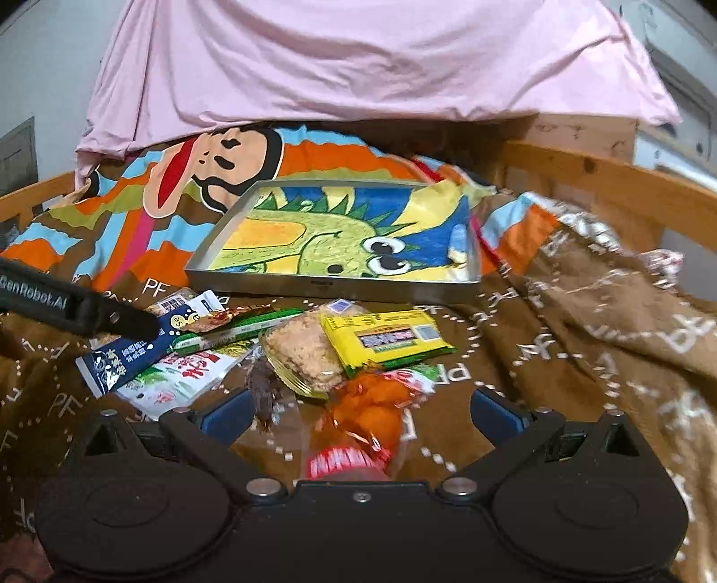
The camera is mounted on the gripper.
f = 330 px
> Need the closer of the brown blanket @ (560,359) and pixel (577,436) to the camera.
pixel (577,436)
> how far is the brown blanket @ (560,359) from the orange snack bag @ (368,417) in real life
(Unit: millimeters) Number only.
140
> Measure the straight-line distance from pixel (577,436) to pixel (434,178). (Unit: millimeters) Number only.
582
> Work out how much farther pixel (222,316) lies from the camera than the orange snack bag @ (368,417) does. (Unit: millimeters) Number only.
131
> Has pixel (472,325) got more than 400 mm of space between it and the camera?
no
